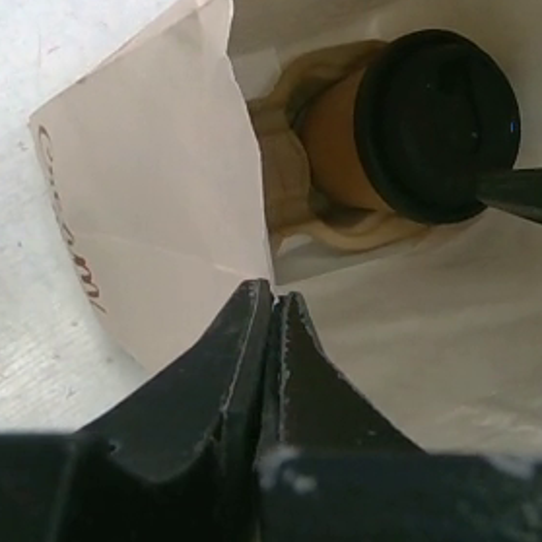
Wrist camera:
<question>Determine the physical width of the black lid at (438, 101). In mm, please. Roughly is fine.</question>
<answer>75 millimetres</answer>
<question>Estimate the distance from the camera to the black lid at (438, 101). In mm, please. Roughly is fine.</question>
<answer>339 millimetres</answer>
